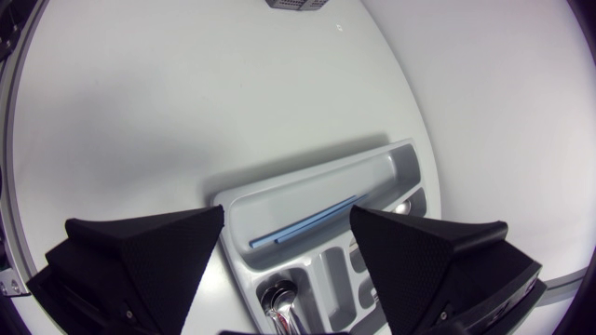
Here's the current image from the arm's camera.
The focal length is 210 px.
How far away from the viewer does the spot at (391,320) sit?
Judging by eye, the spot at (391,320) is 56 mm from the camera.
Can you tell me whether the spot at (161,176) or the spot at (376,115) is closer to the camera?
Weighing the spot at (161,176) against the spot at (376,115) for camera distance, the nearer is the spot at (161,176).
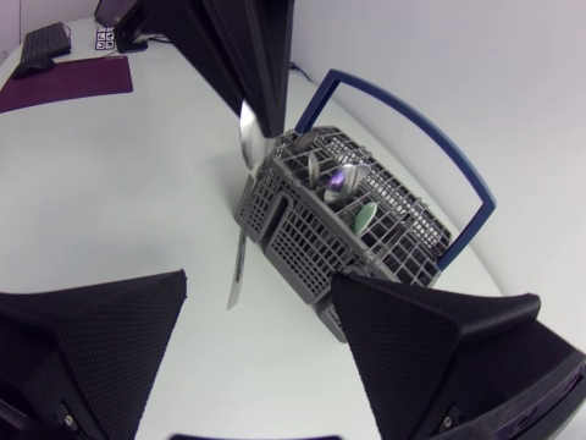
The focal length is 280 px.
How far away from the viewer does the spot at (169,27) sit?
Judging by eye, the spot at (169,27) is 88 mm from the camera.
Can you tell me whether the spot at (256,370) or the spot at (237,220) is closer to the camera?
Weighing the spot at (256,370) against the spot at (237,220) for camera distance, the nearer is the spot at (256,370).
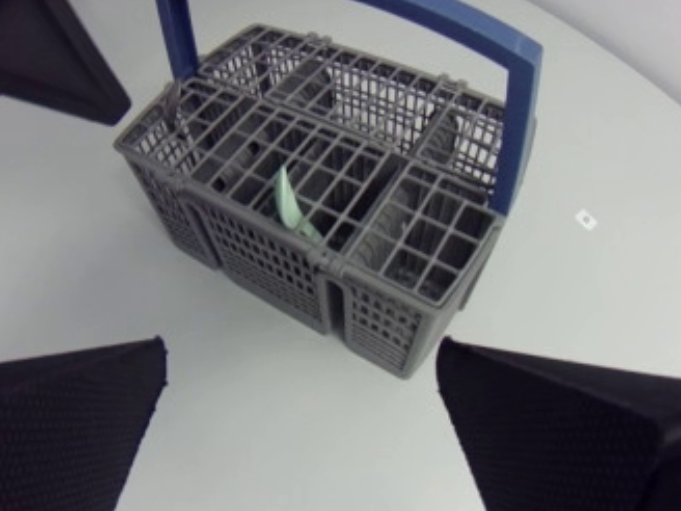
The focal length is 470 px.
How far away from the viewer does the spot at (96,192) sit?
Judging by eye, the spot at (96,192) is 397 mm from the camera.
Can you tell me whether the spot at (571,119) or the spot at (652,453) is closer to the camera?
Weighing the spot at (571,119) against the spot at (652,453) for camera distance, the nearer is the spot at (652,453).
